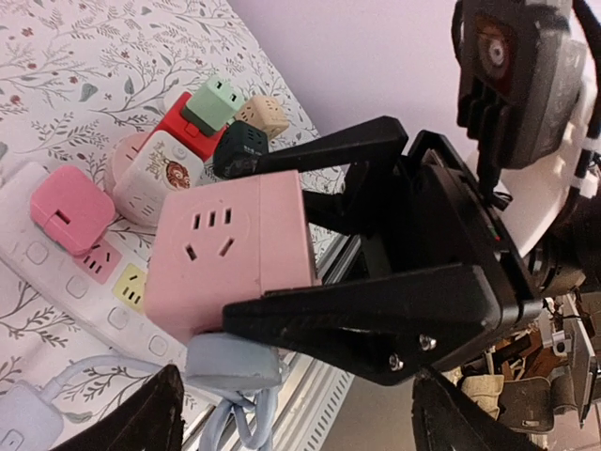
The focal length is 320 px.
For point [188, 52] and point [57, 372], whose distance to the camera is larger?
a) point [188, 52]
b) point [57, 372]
a
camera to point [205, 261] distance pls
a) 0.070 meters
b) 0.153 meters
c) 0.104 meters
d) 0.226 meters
c
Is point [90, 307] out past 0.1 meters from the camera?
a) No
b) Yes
b
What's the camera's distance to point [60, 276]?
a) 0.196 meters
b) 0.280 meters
a
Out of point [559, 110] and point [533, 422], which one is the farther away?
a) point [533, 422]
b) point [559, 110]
a
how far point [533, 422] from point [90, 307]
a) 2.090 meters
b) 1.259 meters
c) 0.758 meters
a
